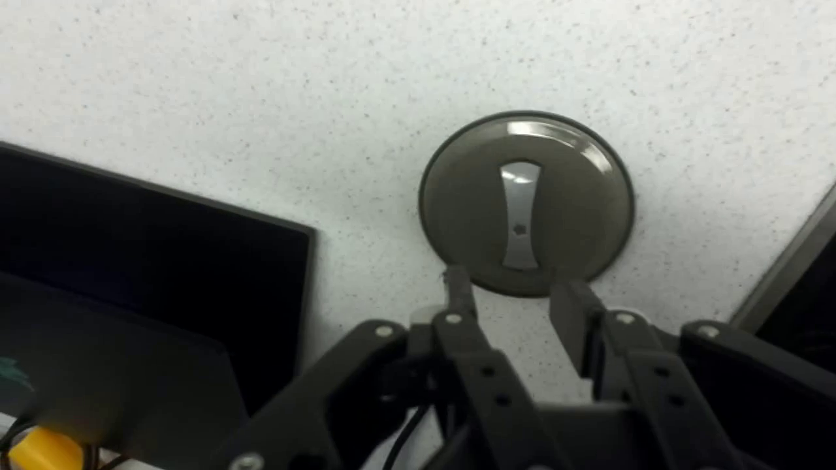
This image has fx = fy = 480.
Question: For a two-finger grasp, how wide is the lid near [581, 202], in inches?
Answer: 4.6in.

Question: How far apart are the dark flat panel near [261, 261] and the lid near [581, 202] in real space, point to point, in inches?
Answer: 7.6in.

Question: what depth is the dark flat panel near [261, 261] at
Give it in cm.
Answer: 29.7cm.

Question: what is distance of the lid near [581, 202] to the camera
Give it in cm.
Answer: 26.0cm.

